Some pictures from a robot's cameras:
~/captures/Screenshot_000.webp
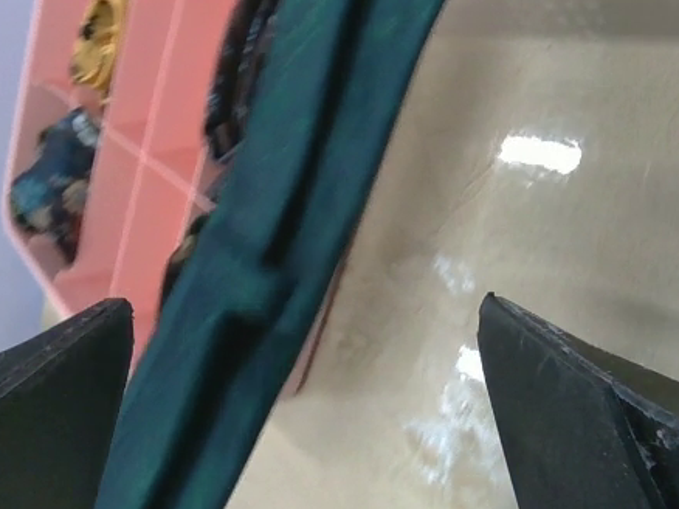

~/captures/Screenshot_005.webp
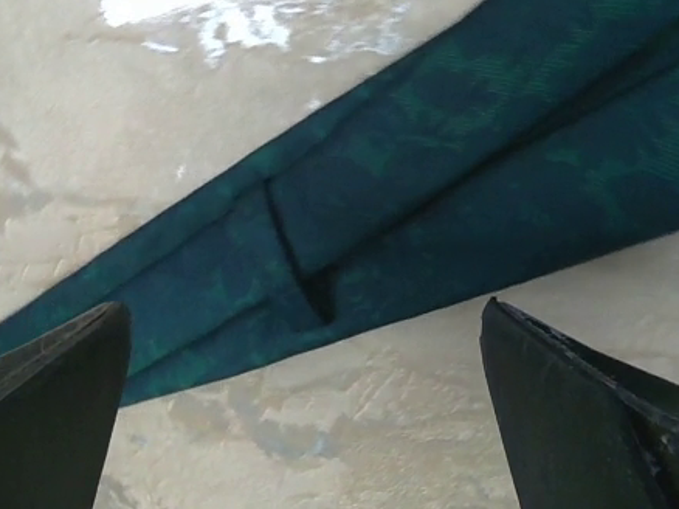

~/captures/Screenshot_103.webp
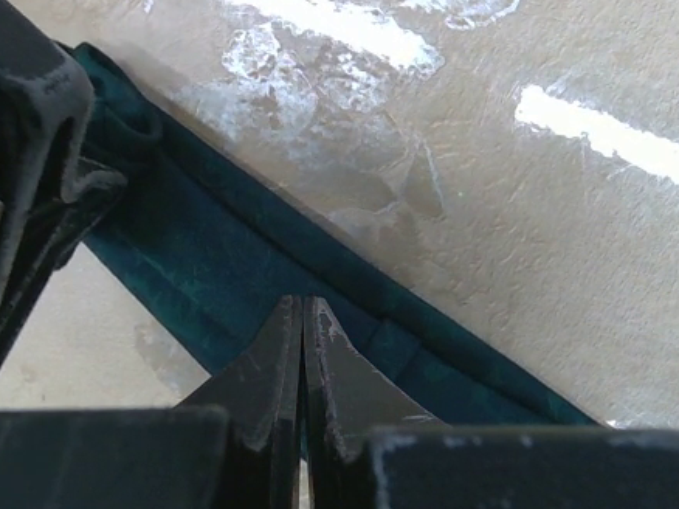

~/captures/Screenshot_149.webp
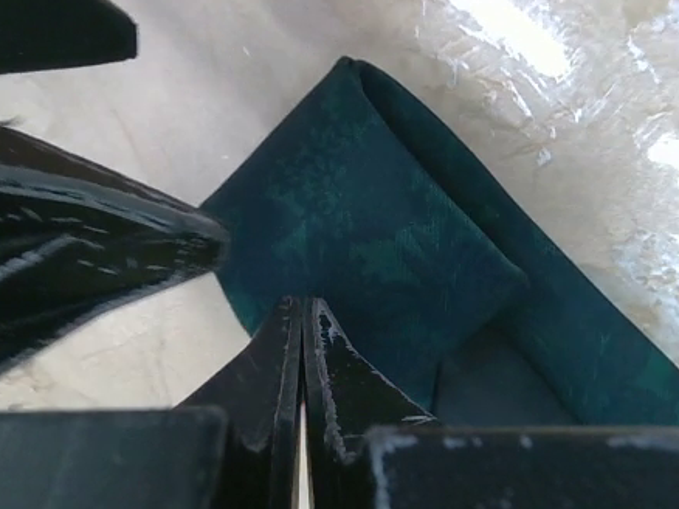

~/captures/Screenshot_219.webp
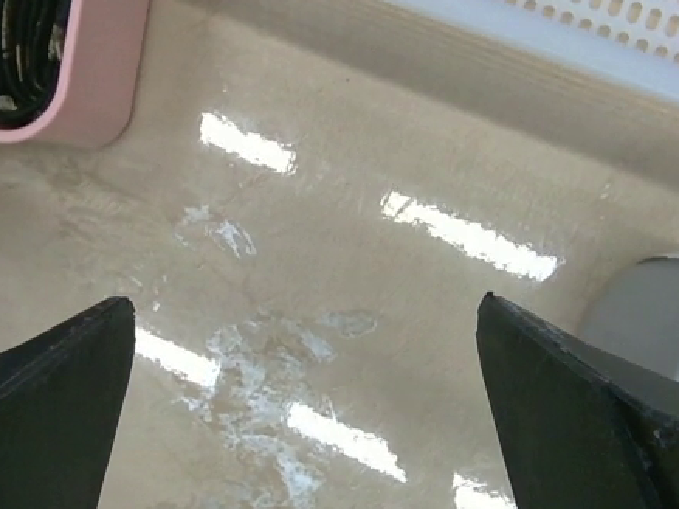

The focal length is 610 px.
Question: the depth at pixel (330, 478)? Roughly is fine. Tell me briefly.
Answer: 324mm or so.

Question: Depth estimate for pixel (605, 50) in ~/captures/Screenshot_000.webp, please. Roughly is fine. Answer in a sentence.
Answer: The depth is 231mm.

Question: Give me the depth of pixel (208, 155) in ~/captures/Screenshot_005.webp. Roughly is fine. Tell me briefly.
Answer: Depth: 196mm.

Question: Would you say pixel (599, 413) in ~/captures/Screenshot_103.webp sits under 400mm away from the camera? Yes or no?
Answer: yes

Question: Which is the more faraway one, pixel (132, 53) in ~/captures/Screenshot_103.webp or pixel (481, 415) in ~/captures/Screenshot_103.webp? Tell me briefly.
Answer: Pixel (132, 53) in ~/captures/Screenshot_103.webp, by depth.

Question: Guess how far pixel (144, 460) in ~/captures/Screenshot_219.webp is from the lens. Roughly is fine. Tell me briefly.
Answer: About 335mm.

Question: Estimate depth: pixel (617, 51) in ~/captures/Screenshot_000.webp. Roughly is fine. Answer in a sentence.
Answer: The depth is 228mm.

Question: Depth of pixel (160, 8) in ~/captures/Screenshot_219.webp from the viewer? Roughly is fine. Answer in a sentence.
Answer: It's about 330mm away.

